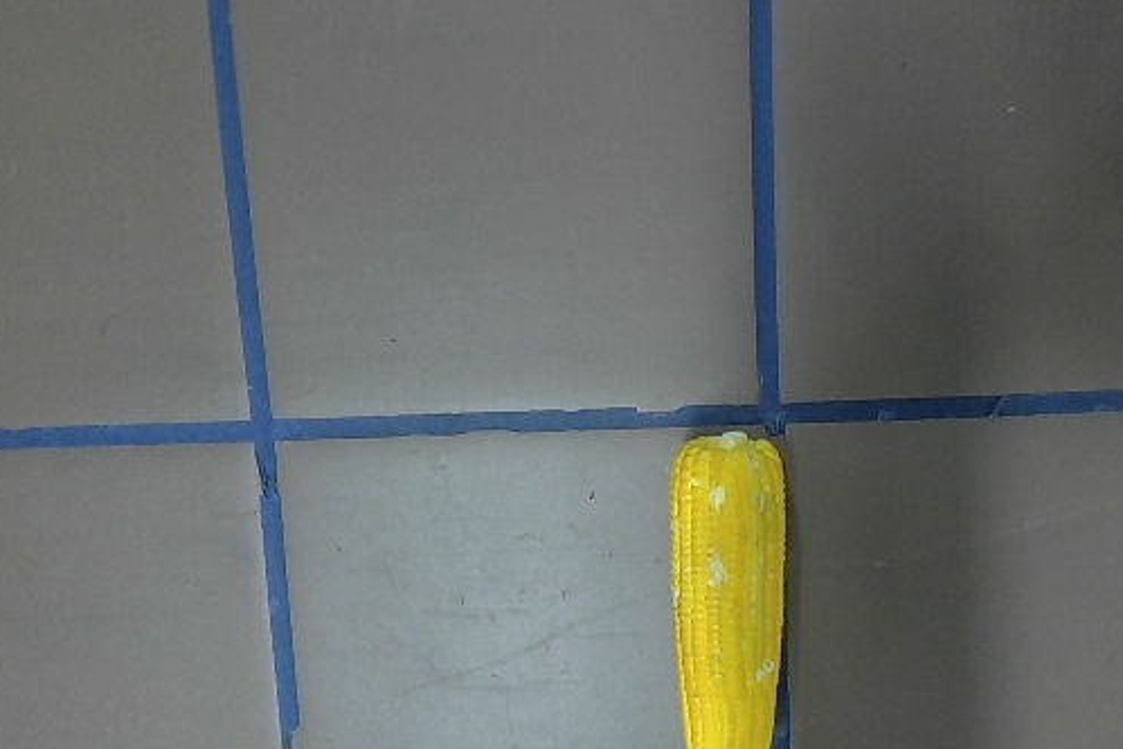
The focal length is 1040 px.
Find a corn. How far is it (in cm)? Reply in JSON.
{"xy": [725, 491], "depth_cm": 43.5}
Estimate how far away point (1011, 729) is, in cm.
50.2
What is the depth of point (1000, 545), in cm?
48.8
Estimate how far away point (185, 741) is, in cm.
51.3
